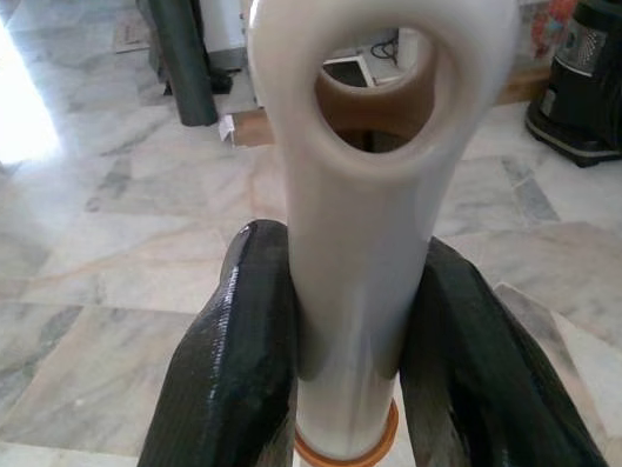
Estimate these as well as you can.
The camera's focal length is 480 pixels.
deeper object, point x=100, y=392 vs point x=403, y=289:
point x=100, y=392
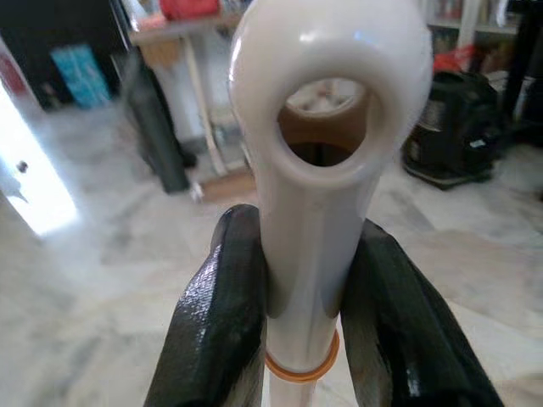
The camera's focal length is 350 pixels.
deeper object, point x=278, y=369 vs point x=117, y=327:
point x=117, y=327
